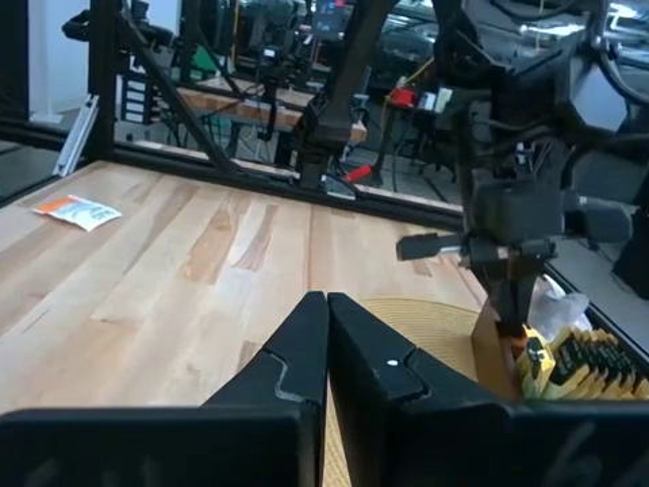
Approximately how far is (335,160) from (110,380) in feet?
1.75

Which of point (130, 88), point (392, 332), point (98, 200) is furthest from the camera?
point (130, 88)

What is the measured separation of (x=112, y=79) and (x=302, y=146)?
305 mm

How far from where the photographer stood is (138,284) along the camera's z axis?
40.5 centimetres

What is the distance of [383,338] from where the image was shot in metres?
0.08

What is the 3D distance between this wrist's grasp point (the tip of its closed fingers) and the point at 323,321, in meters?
0.02

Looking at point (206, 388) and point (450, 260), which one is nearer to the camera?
point (206, 388)

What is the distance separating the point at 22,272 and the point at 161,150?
41.5 cm

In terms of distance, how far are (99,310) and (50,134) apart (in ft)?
1.50

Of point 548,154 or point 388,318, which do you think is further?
point 388,318

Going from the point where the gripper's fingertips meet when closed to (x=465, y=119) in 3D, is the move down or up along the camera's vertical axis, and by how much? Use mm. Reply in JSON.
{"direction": "up", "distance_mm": 121}

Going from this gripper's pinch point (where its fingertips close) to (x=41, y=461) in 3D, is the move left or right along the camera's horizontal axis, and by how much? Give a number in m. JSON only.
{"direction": "left", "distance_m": 0.024}

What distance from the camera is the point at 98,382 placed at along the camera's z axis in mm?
289

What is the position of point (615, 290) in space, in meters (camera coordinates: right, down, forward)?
(1.803, 0.289, 2.838)

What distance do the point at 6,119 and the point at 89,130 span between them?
16.6 cm

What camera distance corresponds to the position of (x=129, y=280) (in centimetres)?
40.5

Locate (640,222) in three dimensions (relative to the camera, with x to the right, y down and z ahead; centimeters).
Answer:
(199.3, -13.3, 290.1)

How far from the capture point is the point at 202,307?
0.39 metres

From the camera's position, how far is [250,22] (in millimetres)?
1772

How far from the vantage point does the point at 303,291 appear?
46.3cm

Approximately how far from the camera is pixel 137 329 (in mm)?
347

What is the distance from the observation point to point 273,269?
1.603 feet

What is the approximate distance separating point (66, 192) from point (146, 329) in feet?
1.03

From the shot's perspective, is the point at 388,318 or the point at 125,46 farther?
the point at 125,46

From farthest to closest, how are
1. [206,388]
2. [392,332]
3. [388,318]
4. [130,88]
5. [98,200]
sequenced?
[130,88]
[98,200]
[388,318]
[206,388]
[392,332]

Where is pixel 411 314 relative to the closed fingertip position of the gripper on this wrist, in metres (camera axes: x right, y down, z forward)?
(0.088, 0.056, 0.358)

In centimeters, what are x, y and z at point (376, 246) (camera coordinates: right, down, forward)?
(7.1, 0.4, 61.5)
